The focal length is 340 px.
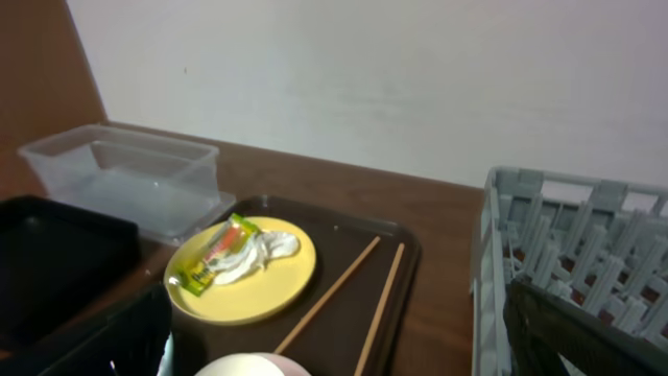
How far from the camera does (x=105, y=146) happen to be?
645mm

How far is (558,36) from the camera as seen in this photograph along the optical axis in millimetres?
474

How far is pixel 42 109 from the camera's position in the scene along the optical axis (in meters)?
0.832

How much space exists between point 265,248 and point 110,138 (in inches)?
16.39

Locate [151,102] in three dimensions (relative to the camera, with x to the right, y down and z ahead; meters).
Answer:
(-0.460, -0.215, 0.866)

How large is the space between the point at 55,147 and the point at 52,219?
5.40 inches

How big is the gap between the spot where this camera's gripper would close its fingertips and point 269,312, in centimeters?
30.3

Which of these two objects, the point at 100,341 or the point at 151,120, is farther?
the point at 151,120

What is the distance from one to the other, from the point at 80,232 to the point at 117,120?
0.563 m

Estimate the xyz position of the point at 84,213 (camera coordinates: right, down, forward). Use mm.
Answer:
(-365, 40, 497)

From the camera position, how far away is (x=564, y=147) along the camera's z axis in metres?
0.533

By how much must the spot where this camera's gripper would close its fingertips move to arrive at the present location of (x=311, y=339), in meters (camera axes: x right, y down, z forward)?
(-0.020, 0.126, 0.259)

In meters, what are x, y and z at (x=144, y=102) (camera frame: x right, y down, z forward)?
(-0.485, -0.218, 0.877)

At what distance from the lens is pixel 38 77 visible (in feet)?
2.656

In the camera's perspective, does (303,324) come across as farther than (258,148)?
No

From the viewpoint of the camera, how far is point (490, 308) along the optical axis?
0.295m

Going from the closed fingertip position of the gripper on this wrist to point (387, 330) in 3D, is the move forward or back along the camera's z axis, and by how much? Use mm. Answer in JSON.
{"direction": "forward", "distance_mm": 265}

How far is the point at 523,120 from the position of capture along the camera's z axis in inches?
21.24

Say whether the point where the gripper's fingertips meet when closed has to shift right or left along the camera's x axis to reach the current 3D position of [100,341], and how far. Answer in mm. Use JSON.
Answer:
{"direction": "left", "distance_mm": 47}

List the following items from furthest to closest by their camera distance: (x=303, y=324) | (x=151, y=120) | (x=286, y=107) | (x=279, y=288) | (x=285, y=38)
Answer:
1. (x=151, y=120)
2. (x=286, y=107)
3. (x=285, y=38)
4. (x=279, y=288)
5. (x=303, y=324)

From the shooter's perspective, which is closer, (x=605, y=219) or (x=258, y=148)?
(x=605, y=219)

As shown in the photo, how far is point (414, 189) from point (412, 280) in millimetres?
229

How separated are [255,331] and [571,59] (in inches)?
21.88

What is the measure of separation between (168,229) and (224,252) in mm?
105

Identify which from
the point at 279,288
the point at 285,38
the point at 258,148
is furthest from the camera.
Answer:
the point at 258,148

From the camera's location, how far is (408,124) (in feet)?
2.032

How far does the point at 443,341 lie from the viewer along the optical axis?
35.1 centimetres
